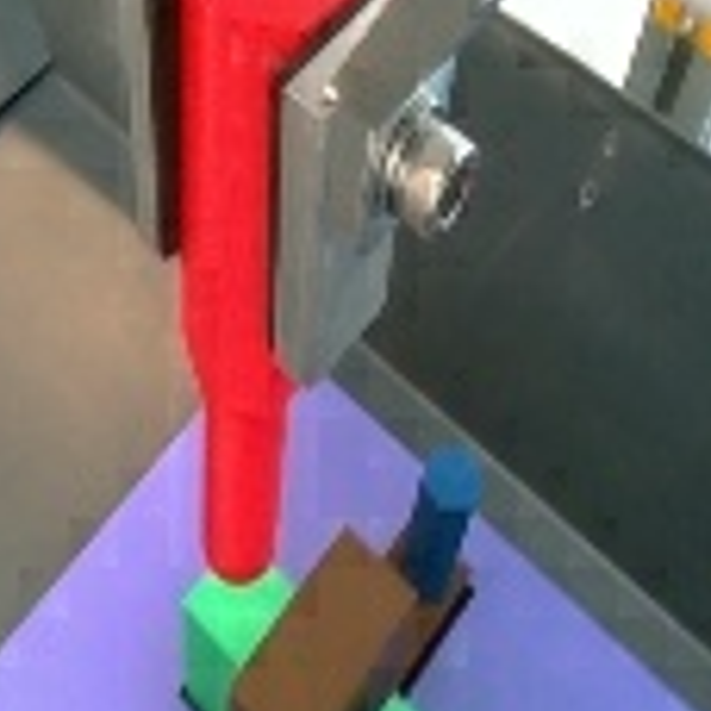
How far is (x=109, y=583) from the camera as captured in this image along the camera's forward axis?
0.39 m

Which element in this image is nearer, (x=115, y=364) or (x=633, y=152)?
(x=633, y=152)

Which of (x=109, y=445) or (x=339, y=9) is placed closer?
(x=339, y=9)

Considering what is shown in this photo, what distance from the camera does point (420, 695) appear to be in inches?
15.15

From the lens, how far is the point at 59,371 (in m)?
0.50

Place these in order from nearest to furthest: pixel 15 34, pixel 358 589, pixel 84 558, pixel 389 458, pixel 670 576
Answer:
1. pixel 358 589
2. pixel 84 558
3. pixel 389 458
4. pixel 670 576
5. pixel 15 34

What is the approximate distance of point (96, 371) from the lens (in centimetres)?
50.2

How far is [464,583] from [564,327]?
0.10 metres

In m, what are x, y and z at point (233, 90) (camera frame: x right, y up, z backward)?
(-0.015, 0.025, -0.124)

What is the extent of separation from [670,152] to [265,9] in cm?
30.5

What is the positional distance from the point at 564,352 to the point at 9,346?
280mm

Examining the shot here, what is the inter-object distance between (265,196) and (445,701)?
282 millimetres

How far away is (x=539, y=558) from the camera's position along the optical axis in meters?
0.48

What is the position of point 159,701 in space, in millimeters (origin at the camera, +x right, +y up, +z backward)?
(-76, -102, -368)

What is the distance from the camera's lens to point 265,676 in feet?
0.97

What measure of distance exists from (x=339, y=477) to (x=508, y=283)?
0.350 ft

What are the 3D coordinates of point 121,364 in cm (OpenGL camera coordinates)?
(-12.4, -0.4, -50.6)

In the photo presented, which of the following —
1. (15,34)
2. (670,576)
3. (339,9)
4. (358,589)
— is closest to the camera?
(339,9)

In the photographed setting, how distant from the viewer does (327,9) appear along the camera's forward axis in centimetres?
12.2

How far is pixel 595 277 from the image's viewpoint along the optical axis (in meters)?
0.43

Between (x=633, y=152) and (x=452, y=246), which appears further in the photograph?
(x=452, y=246)

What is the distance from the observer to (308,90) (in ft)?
0.38

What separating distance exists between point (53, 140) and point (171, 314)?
4.95 inches
